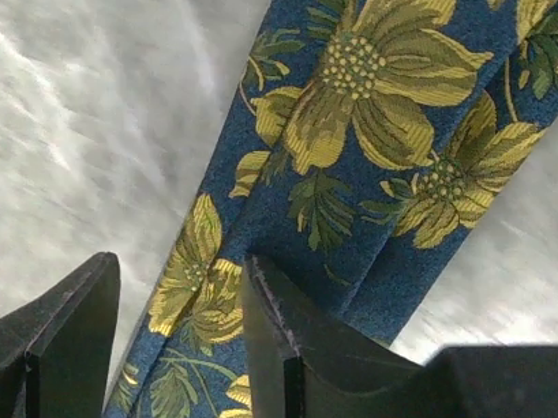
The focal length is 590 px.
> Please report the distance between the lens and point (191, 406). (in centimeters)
Estimated at 15.4 cm.
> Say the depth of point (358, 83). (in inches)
About 4.9 in from the camera.
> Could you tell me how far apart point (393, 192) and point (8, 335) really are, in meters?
Close to 0.081 m.
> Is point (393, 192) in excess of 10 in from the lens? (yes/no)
No
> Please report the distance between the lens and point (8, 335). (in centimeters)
I'd say 8.6 cm.
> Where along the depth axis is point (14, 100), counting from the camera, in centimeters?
It's roughly 15.8 cm from the lens.
